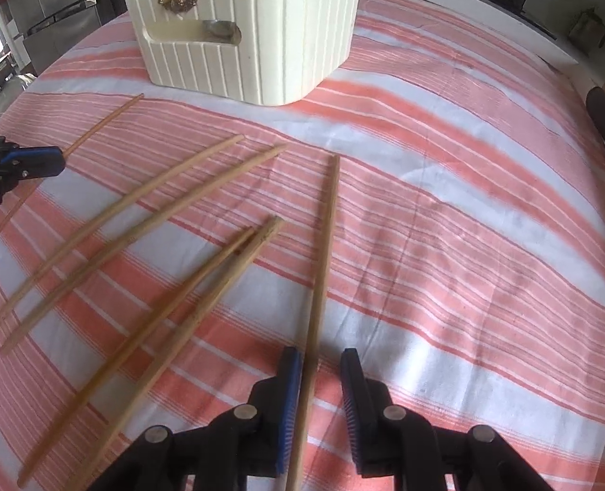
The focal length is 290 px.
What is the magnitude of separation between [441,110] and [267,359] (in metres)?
0.21

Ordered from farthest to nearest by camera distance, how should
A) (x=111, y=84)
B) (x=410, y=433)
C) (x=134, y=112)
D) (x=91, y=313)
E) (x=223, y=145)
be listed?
(x=111, y=84), (x=134, y=112), (x=223, y=145), (x=91, y=313), (x=410, y=433)

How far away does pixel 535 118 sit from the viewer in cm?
21.6

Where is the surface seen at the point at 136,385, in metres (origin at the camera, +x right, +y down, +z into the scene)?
(-0.079, 0.063, 0.111)

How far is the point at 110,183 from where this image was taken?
0.16 metres

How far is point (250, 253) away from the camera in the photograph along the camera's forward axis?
0.14m

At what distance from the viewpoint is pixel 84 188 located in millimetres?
162

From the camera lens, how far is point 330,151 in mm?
172

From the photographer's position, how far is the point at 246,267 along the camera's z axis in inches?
5.45

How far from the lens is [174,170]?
0.16 metres

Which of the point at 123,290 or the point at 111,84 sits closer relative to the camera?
the point at 123,290

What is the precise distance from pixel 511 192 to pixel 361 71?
0.15 metres

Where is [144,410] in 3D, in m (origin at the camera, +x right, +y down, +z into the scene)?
(-0.076, 0.074, 0.106)

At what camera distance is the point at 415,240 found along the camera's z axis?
0.478ft

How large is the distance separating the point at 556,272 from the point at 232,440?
20.6cm

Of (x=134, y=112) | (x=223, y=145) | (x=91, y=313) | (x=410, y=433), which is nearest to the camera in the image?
(x=410, y=433)

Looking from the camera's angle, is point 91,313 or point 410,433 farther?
point 91,313

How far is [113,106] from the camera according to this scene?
201 mm

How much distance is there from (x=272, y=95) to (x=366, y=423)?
0.19 m

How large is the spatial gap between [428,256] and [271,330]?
8.7 centimetres

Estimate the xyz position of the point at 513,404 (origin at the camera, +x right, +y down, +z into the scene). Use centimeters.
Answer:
(11.0, 8.0, 10.7)

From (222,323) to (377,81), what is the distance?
0.21 metres

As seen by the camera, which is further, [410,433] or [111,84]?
[111,84]
